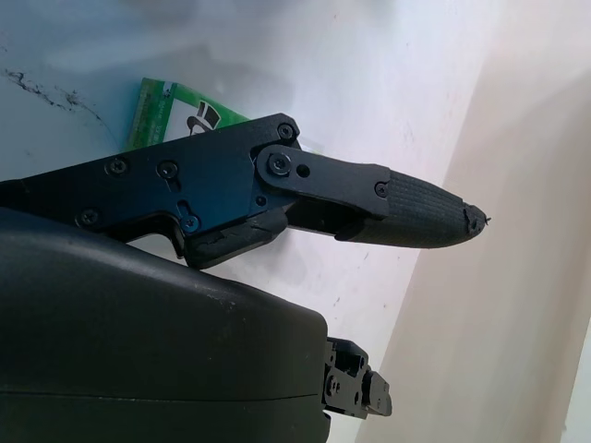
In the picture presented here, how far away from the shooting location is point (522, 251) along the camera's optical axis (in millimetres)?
785

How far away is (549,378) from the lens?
0.72m

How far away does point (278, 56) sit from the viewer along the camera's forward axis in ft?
0.70

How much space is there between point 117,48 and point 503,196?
85.4cm

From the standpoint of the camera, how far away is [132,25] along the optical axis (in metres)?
0.14

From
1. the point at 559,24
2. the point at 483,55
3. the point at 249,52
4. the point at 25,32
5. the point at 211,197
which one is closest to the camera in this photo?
the point at 211,197

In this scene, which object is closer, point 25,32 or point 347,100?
point 25,32

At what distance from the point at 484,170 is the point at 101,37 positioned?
0.86 m

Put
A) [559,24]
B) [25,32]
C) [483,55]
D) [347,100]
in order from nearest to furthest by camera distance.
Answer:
1. [25,32]
2. [347,100]
3. [483,55]
4. [559,24]

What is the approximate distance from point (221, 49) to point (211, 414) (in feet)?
0.56

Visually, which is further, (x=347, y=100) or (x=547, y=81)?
(x=547, y=81)

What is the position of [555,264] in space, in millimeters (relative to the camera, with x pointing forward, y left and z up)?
(758, -532, -89)

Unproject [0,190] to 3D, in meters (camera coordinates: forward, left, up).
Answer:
(0.065, 0.055, 0.006)

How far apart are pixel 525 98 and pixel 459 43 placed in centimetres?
43.8

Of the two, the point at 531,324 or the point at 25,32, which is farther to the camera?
the point at 531,324

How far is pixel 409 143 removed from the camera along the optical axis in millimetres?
427

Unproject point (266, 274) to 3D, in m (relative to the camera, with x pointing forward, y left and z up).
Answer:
(0.261, 0.026, -0.037)

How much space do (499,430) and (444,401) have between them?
11.1 cm

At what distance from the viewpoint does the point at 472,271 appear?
810mm

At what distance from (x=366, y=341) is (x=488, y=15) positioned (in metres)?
0.55

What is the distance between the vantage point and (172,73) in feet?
0.53

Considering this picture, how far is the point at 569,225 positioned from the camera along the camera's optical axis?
760mm

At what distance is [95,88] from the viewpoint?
139 millimetres
